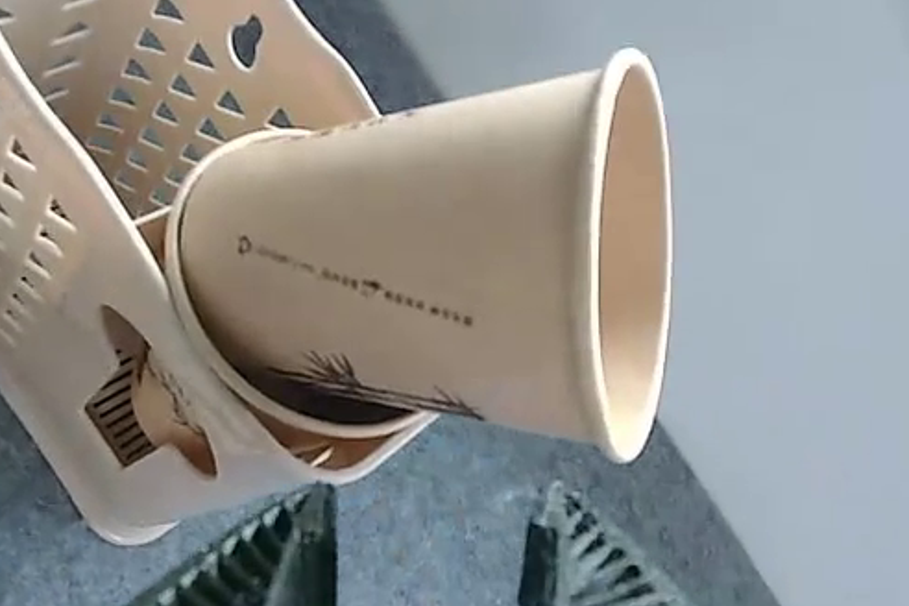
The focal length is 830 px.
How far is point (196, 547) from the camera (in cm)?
31.5
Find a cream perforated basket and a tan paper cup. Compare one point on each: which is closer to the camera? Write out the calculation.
Cream perforated basket: pixel (115, 41), depth ≈ 25.4 cm
Tan paper cup: pixel (455, 257), depth ≈ 13.0 cm
Comparison: 13.0 < 25.4
Closer: tan paper cup
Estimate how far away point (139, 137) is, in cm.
28.1
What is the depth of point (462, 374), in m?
0.139
